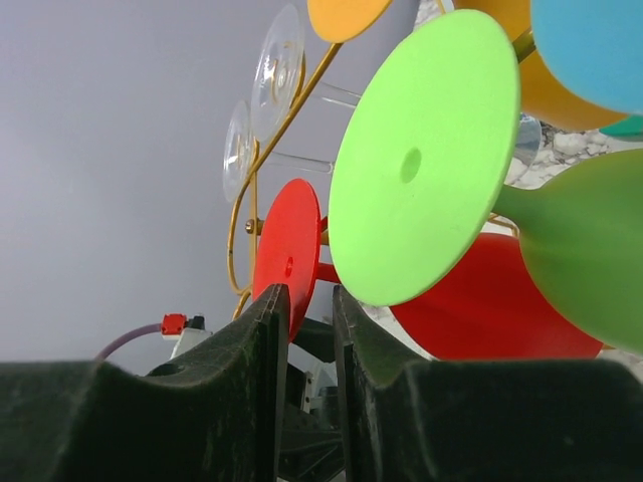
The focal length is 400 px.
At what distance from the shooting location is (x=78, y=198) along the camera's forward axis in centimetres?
62.9

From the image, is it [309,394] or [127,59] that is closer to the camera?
[309,394]

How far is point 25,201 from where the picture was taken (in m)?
0.60

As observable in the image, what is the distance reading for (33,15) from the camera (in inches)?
21.78

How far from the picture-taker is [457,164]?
8.2cm

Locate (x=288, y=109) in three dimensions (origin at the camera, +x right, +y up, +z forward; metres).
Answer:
(-0.019, 0.070, 0.206)

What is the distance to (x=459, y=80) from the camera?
0.09 m

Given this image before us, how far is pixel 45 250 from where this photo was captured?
0.63 meters

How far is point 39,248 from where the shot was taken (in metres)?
0.63

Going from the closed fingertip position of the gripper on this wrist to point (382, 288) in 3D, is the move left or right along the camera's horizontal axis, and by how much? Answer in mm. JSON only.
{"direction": "right", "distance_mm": 20}

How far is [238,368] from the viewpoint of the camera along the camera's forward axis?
7.9 centimetres

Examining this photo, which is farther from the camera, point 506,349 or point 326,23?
point 506,349

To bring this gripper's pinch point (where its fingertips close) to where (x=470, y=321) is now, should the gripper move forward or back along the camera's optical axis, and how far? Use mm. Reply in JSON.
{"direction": "forward", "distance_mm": 31}

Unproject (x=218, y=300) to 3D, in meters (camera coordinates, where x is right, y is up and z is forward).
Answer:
(-0.205, -0.110, 0.760)

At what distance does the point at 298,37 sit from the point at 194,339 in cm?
22.8

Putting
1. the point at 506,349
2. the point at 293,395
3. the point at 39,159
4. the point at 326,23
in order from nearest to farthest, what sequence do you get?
the point at 326,23
the point at 506,349
the point at 293,395
the point at 39,159

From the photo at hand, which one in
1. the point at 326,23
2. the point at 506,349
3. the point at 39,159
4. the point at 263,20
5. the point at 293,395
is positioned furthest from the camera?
the point at 263,20

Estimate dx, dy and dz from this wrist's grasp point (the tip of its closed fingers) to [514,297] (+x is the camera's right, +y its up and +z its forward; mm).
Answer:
(90, -4, 25)

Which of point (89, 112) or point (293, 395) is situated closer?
point (293, 395)

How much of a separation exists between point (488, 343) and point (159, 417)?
0.17 metres

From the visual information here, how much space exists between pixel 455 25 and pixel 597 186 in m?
0.07

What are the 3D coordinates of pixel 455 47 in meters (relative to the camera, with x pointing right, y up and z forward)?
(0.029, 0.044, 0.088)

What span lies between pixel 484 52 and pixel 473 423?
7.5cm

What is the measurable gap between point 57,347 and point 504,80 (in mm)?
807

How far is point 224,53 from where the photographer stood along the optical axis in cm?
66.0

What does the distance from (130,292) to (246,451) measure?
27.31 inches

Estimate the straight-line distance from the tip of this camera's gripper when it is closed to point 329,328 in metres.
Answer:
0.24
